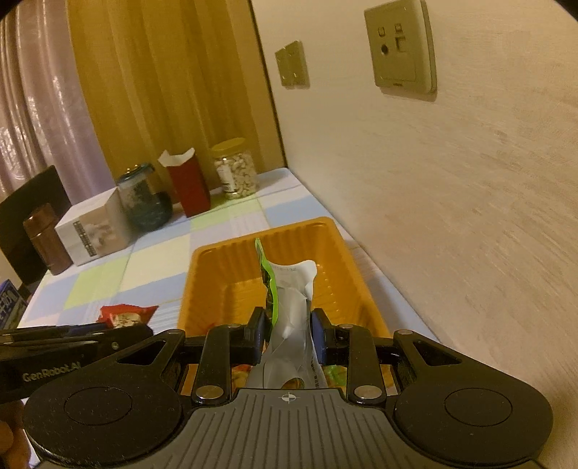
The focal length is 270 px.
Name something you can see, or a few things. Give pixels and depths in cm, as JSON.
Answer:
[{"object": "green-edged silver packet", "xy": [289, 292], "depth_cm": 13.8}, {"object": "orange tray", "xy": [224, 267], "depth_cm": 40.1}, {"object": "red packet", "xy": [126, 315], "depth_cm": 16.7}]

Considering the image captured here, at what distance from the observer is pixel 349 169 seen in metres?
0.378

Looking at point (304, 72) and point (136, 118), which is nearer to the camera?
point (304, 72)

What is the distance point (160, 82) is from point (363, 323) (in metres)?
0.714

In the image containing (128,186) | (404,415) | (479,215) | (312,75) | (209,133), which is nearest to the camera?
(404,415)

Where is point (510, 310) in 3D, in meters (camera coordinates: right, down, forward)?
(0.171, 0.046, 0.151)

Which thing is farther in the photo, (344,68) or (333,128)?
(333,128)

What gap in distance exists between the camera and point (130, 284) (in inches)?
18.73

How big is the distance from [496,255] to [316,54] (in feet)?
1.161

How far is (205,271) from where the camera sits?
1.242 feet

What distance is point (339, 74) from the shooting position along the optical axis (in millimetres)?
290

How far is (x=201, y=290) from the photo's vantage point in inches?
13.52

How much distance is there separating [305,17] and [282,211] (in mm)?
385

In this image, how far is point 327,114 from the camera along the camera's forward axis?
0.377m

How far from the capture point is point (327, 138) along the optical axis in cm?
41.9

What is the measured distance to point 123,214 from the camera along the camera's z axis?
0.624 m

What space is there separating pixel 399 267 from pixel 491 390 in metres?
0.290

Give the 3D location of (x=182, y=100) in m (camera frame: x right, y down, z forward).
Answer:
(-0.275, -0.395, 0.595)
